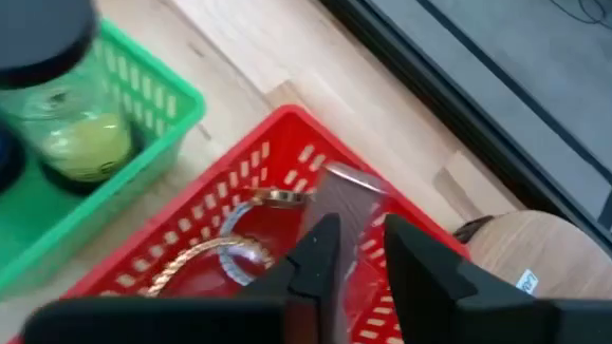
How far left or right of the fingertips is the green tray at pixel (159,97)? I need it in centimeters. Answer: 8.9 centimeters to the left
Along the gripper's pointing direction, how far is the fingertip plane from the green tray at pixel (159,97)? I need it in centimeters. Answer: 6.2 centimeters
